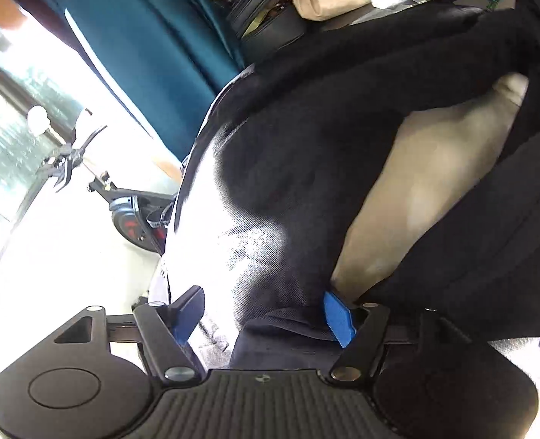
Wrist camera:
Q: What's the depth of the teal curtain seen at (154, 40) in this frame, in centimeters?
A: 36.5 cm.
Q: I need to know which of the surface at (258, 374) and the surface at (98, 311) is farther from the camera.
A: The surface at (98, 311).
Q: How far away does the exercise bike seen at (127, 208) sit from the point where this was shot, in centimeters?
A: 126.7 cm.
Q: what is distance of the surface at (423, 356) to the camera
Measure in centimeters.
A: 6.1 cm.
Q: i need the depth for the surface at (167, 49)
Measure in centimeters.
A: 38.6 cm.
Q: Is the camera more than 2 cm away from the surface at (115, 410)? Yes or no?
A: Yes.
